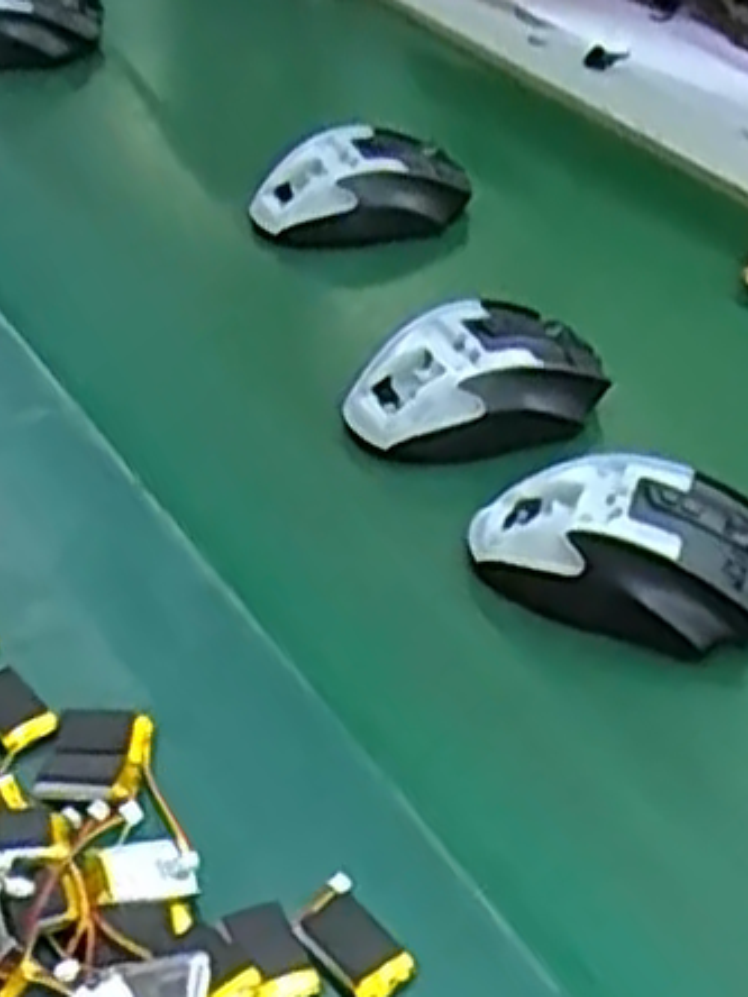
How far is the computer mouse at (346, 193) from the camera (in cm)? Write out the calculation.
Edges: (251, 196), (472, 196)
Actual span: about 11.8 cm
Span in the image = 472 - 251 = 221 px
Focal length: about 1460 px
Depth = focal length * actual span / span in the image = 1460 * 11.8 / 221 = 78.0 cm
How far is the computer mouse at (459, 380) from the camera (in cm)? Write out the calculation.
Edges: (341, 415), (597, 354)
Actual span: about 11.5 cm
Span in the image = sqrt((597 - 341)^2 + (415 - 354)^2) = 263 px
Depth = focal length * actual span / span in the image = 1460 * 11.5 / 263 = 63.8 cm
